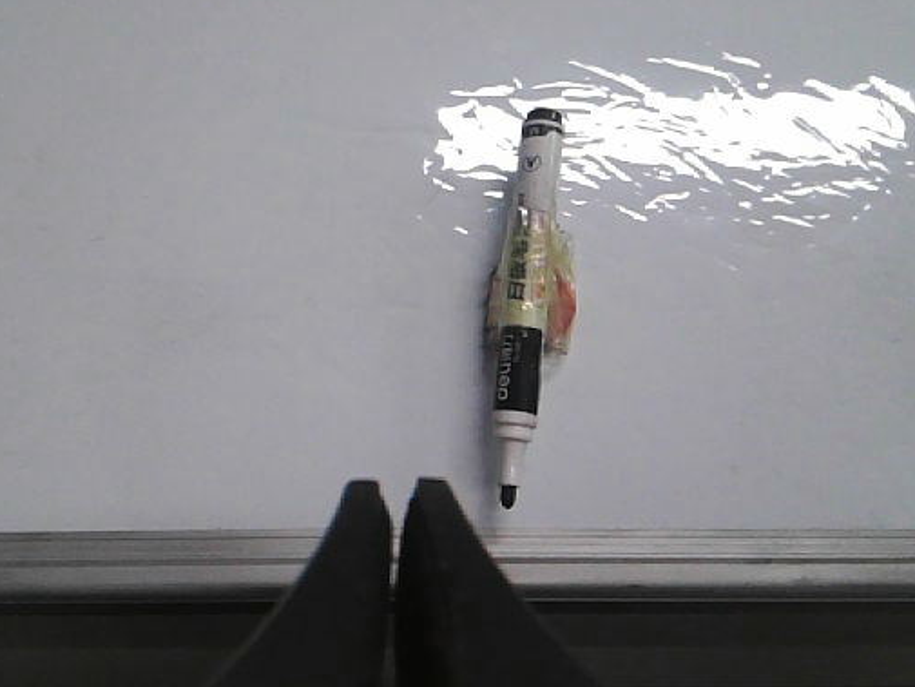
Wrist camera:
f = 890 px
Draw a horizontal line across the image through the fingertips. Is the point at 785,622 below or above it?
below
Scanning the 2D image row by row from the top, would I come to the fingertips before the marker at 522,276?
no
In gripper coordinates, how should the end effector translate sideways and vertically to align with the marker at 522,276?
right by 4.4 centimetres, down by 2.7 centimetres
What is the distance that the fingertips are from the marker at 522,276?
about 18.5 centimetres
